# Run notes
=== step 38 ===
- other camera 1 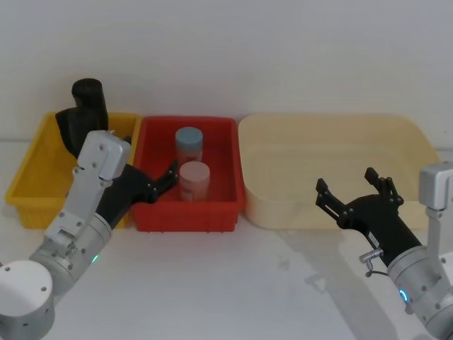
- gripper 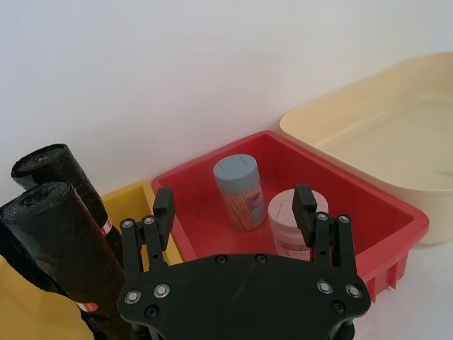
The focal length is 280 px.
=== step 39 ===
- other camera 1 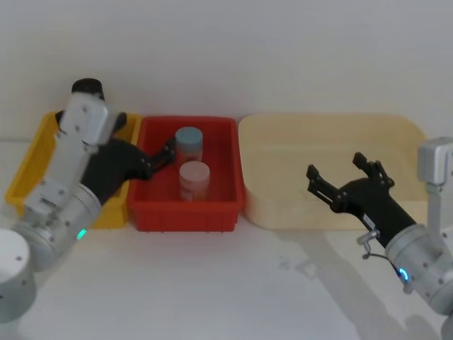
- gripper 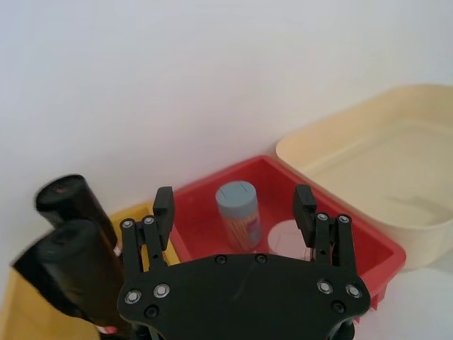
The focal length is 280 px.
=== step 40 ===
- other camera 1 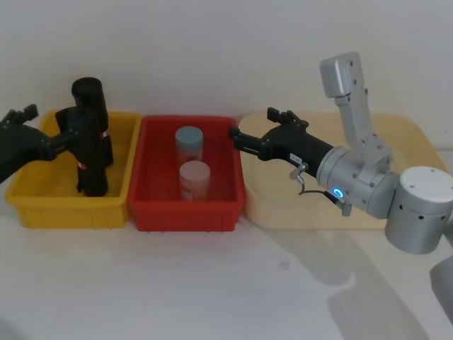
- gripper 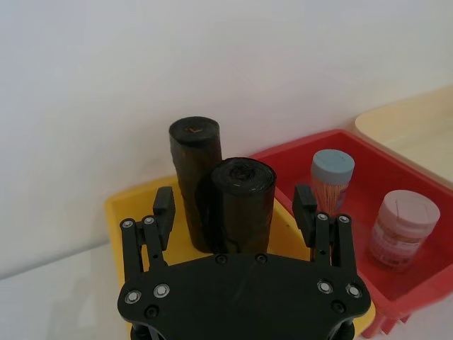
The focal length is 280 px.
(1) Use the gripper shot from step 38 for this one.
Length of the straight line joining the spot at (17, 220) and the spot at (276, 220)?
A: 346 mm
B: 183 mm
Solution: B: 183 mm
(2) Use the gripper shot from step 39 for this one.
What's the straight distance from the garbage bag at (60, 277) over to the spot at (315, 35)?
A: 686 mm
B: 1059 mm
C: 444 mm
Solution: C: 444 mm
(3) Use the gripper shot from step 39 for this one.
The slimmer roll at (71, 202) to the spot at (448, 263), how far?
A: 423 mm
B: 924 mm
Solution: A: 423 mm
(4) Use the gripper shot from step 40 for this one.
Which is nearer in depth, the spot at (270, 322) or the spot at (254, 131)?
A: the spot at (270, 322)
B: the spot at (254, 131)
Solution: A: the spot at (270, 322)
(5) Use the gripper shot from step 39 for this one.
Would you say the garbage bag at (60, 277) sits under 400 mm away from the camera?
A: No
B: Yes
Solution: B: Yes
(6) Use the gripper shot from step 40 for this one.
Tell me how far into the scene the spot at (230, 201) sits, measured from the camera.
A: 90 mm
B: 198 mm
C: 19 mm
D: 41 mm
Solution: B: 198 mm
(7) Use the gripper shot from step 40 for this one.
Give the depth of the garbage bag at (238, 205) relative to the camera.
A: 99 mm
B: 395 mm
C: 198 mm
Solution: C: 198 mm
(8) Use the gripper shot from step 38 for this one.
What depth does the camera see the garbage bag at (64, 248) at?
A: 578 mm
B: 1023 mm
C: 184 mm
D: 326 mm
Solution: C: 184 mm
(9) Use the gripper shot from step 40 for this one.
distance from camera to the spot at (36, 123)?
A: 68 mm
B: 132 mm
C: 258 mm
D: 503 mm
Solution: C: 258 mm
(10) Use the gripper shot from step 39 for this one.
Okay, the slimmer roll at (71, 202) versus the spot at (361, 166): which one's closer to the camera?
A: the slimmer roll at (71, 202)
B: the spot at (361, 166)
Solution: A: the slimmer roll at (71, 202)
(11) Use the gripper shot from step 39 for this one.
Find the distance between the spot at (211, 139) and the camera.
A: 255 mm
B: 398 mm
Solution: B: 398 mm
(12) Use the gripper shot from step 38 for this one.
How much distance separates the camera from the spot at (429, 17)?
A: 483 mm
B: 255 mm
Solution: A: 483 mm
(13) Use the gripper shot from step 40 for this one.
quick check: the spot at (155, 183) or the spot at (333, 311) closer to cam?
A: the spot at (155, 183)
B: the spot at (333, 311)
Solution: B: the spot at (333, 311)
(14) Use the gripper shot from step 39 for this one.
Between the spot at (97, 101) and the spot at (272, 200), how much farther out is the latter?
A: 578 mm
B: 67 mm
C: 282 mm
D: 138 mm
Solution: D: 138 mm
